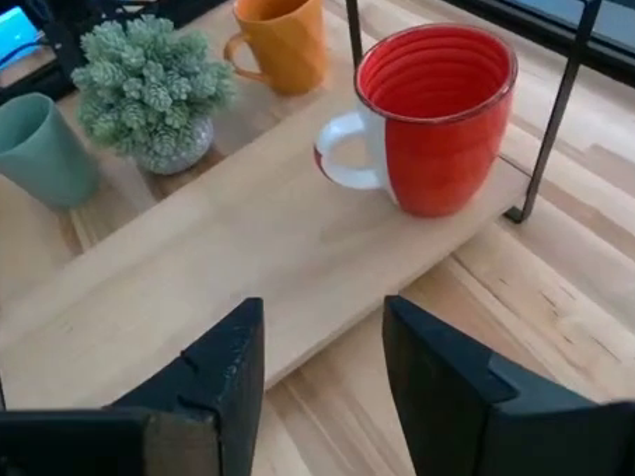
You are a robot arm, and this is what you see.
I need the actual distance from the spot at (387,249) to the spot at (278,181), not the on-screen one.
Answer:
11.4 centimeters
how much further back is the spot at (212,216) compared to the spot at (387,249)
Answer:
5.1 centimeters
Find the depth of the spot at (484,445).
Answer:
6.4 centimeters
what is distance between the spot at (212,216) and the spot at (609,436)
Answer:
35.2 centimeters
